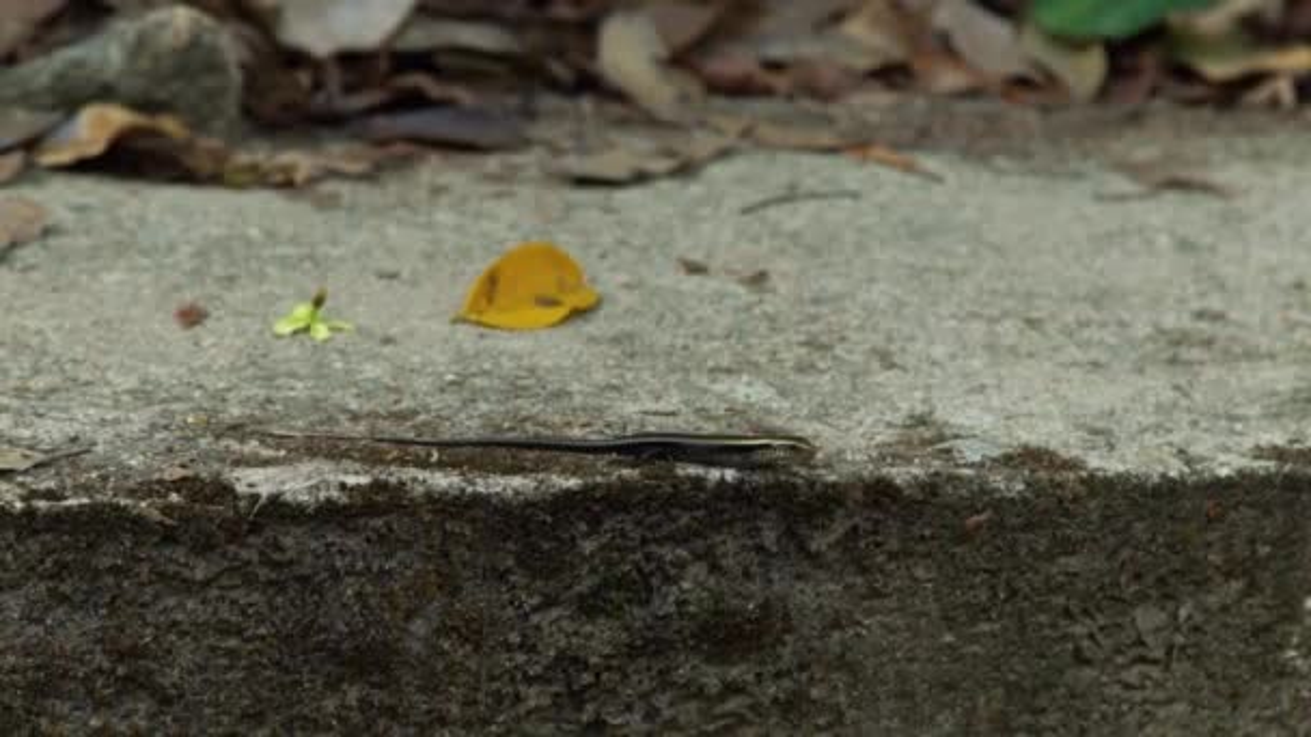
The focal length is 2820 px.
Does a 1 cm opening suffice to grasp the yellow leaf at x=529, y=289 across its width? nope
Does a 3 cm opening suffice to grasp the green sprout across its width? yep
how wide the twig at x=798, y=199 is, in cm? 0.3
